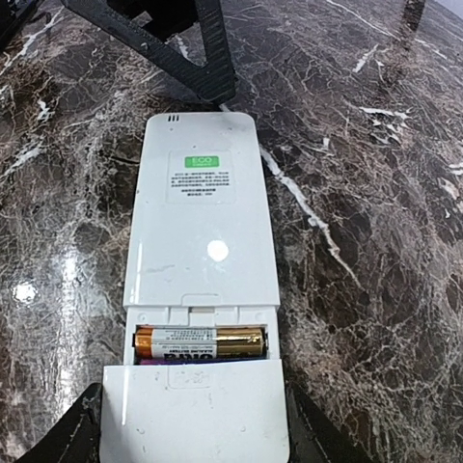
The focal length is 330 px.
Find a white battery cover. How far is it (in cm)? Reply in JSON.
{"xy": [194, 415], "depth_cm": 8.5}
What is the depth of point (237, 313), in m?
0.107
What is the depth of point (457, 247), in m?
0.133
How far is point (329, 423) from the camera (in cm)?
6.6
